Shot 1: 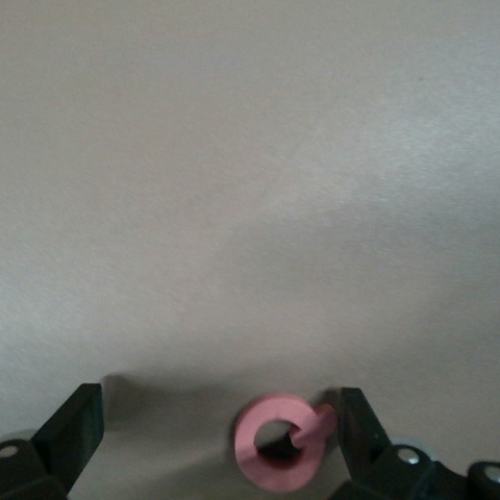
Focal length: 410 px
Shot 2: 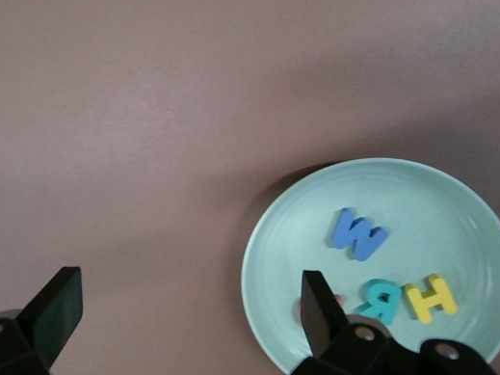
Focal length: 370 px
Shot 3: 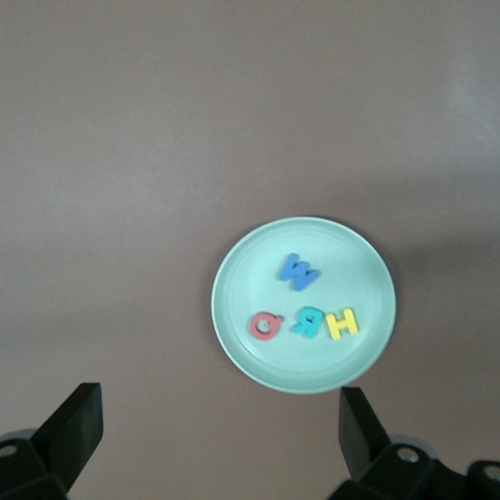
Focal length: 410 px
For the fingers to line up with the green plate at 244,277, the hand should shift seven millimetres to the right.
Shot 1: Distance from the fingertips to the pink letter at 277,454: twenty-nine millimetres.
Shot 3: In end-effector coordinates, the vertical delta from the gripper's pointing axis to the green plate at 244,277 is ten millimetres up.
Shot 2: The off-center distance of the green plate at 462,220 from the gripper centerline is one hundred ninety-eight millimetres to the right.
